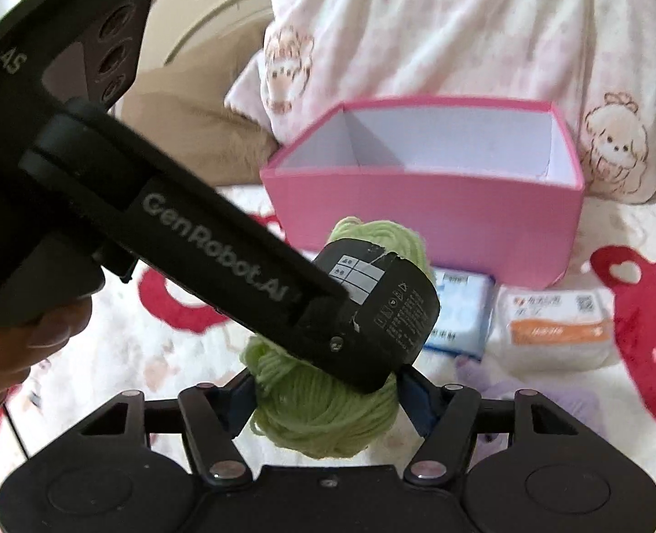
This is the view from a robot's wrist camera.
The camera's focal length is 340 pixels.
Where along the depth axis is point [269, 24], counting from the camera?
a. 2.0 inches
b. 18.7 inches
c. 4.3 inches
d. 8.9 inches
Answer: b
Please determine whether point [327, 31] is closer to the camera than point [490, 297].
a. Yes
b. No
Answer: b
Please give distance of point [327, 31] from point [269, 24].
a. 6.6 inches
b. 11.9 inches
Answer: a
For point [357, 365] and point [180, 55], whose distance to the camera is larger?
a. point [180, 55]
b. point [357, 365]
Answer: a
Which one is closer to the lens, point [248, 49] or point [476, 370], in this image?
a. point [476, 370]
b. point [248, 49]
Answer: a
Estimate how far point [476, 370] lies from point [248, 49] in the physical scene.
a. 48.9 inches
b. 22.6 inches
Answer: b
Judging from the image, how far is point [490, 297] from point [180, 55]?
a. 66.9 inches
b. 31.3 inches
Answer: b
